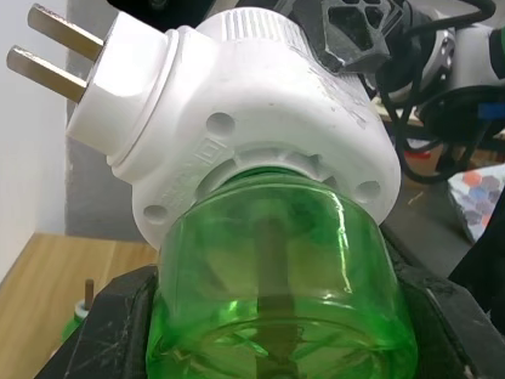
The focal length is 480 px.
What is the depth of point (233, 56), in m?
0.097
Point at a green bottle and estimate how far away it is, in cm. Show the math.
Location: (282, 334)
Opposite edges: (159, 288), (409, 323)
Span in pixels = sqrt((409 - 159)^2 + (323 - 288)^2) = 252 px
Real span ≈ 4.0 cm
Depth = focal length * real span / span in pixels = 480 * 4.0 / 252 = 7.6 cm
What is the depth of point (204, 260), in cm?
7.7
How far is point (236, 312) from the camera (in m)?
0.068
